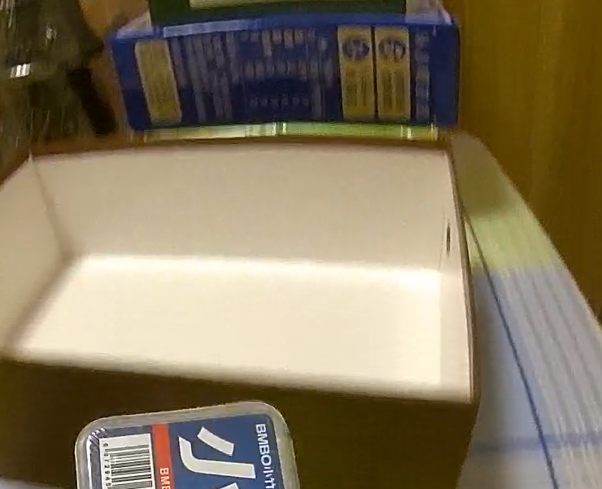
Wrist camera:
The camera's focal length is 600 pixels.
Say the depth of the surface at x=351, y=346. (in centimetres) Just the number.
41.6
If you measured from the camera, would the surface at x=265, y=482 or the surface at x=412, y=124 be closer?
surface at x=265, y=482
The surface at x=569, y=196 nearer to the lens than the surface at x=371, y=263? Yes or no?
No.
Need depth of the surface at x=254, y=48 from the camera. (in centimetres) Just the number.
46.7
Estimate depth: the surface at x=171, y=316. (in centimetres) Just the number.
45.2
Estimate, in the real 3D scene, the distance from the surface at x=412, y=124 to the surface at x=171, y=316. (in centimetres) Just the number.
24.7
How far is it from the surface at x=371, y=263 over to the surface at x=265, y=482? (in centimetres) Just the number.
36.7
